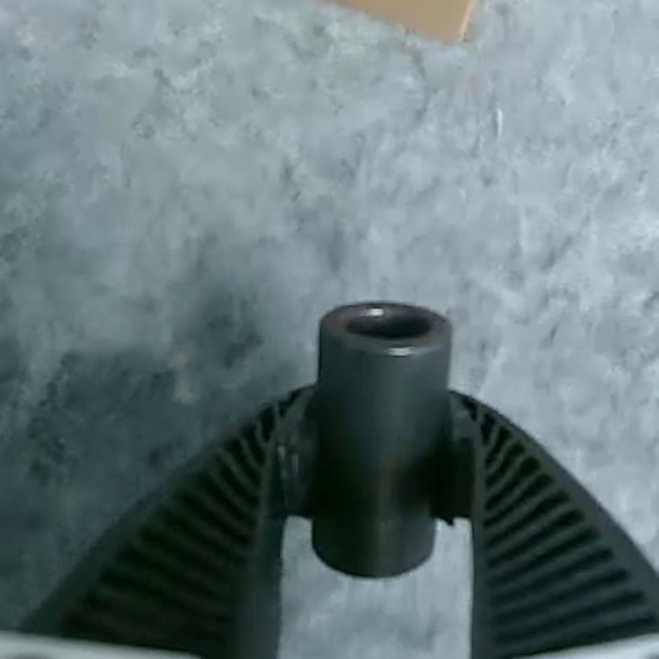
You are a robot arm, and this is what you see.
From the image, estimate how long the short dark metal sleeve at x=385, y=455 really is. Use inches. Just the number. 1.5
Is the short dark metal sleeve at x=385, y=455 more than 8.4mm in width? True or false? True.
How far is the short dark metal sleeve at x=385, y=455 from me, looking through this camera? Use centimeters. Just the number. 10.9
